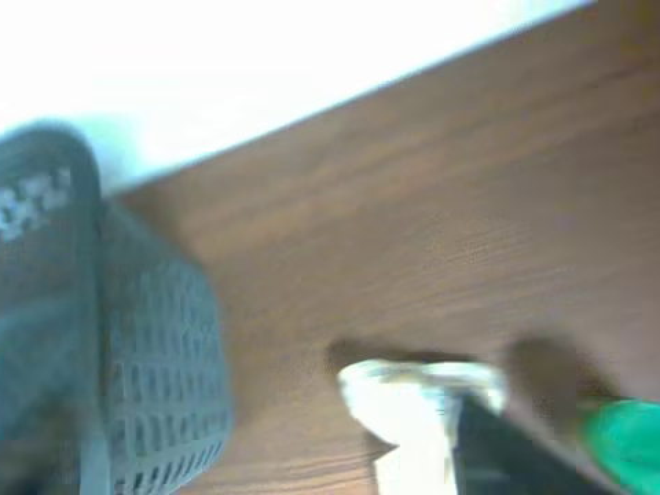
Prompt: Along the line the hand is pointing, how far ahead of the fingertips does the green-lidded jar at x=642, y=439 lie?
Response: About 15.3 cm.

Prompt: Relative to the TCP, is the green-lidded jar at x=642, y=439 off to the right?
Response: Yep.

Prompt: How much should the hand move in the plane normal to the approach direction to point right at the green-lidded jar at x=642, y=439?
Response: Right by 26.1 cm, down by 17.8 cm.

